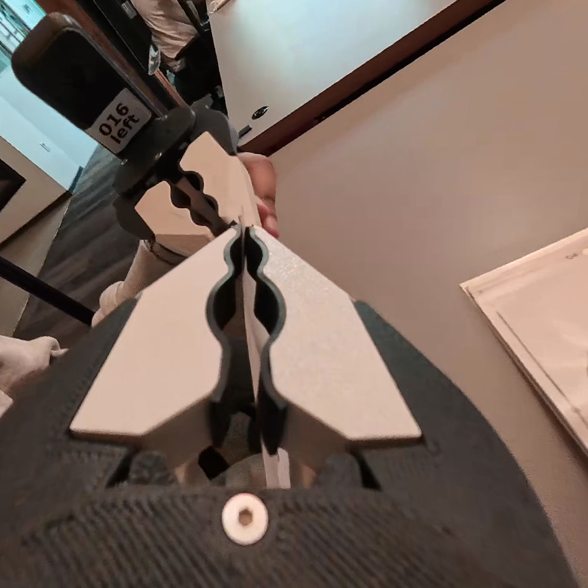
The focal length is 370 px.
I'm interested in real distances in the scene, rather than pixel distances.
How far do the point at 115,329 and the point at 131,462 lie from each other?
33 mm

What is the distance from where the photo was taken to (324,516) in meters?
0.054

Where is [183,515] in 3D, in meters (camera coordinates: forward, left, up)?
(0.052, 0.015, -0.029)

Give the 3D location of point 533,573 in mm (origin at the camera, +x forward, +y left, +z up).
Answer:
(57, -30, -35)

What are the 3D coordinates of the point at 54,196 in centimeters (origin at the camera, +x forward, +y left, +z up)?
(359.5, 256.8, 105.7)

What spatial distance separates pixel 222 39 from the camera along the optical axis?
1.080 m

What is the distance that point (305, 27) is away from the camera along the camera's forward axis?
77.8 centimetres

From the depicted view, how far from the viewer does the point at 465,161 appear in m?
0.408

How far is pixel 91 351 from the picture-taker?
7.6cm

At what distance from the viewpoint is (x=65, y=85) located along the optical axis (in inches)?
7.37

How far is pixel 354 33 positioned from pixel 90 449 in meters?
0.769

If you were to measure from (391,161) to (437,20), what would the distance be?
26.6 cm

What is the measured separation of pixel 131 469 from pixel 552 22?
0.619m

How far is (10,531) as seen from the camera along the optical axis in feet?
0.166

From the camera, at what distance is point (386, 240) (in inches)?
15.87

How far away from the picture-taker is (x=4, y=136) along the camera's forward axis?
311.5 centimetres
